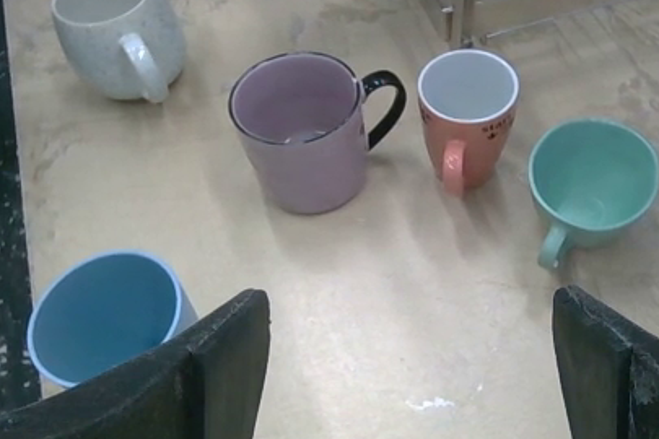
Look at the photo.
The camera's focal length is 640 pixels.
Seen from the camera, is the motion right or left when the hand shifts sideways from where the blue mug at (116, 304) is to where the pale green mug at (593, 166) is?
right

Suppose each object is pasted where the other one was. Is the pale green mug at (593, 166) now to the right or left of the blue mug at (116, 304)?
left

Measuring the white mug at (119, 31)'s sideways offset from the gripper along the camera's left-to-right axis, is it positive or negative?
negative

If the photo were rotated a quarter turn counterclockwise, would the white mug at (119, 31) end up nearer the bottom or top?
bottom

